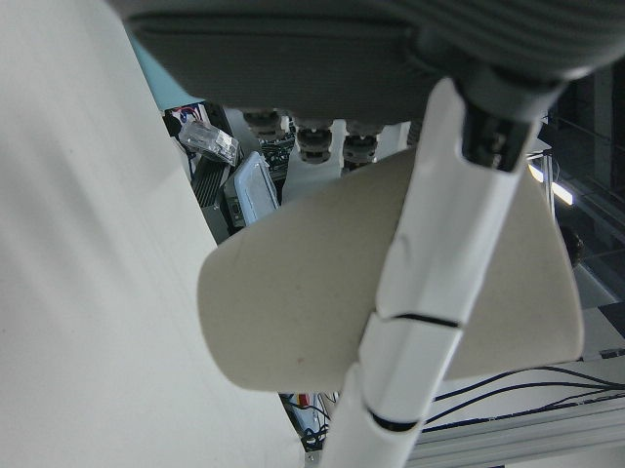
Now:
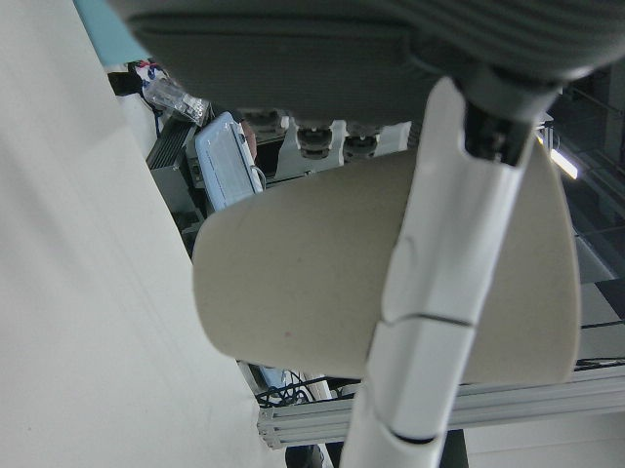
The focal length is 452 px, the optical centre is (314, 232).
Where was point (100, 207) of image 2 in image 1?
[165, 248]
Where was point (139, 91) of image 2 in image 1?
[175, 135]
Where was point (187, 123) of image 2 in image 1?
[221, 163]
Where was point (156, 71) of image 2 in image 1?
[187, 115]
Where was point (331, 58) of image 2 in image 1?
on the gripper
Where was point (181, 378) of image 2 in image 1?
[240, 423]
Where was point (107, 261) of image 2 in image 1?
[175, 303]
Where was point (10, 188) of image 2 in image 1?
[95, 231]
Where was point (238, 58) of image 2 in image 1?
on the gripper
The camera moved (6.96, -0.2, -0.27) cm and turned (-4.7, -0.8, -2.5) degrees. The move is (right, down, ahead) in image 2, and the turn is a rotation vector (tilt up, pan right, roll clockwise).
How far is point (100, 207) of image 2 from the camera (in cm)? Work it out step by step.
Same point in image 1: (165, 248)
Lens distortion: small
Without the rotation = (165, 248) rotated by (4.7, 0.8, 2.5) degrees = (172, 205)
Shift in x = 172 - 100 = 72 px
Pixels from centre = 172 - 314 = -142 px
Depth = (focal length * move right - pixels from centre * move ahead) / shift = (452 * 6.96 - (-142) * (-0.27)) / 72 = (3145.92 - 38.34) / 72 = 3107.58 / 72 = 43.2 cm
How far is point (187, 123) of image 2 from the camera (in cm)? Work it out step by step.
Same point in image 1: (221, 163)
Lens distortion: small
Without the rotation = (221, 163) rotated by (4.7, 0.8, 2.5) degrees = (230, 121)
Shift in x = 230 - 187 = 43 px
Pixels from centre = 230 - 314 = -84 px
Depth = (focal length * move right - pixels from centre * move ahead) / shift = (452 * 6.96 - (-84) * (-0.27)) / 43 = (3145.92 - 22.68) / 43 = 3123.24 / 43 = 72.6 cm
